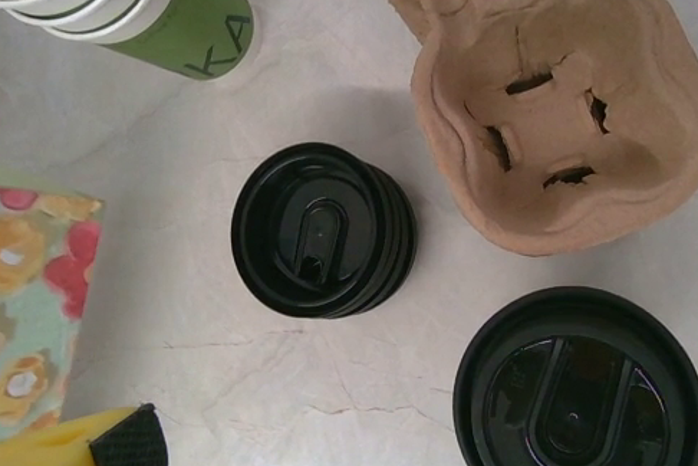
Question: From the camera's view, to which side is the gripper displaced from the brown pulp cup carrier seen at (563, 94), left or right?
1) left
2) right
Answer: 1

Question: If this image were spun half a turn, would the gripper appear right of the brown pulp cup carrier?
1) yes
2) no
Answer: 1

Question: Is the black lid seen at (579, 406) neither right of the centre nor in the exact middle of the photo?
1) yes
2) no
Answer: 2

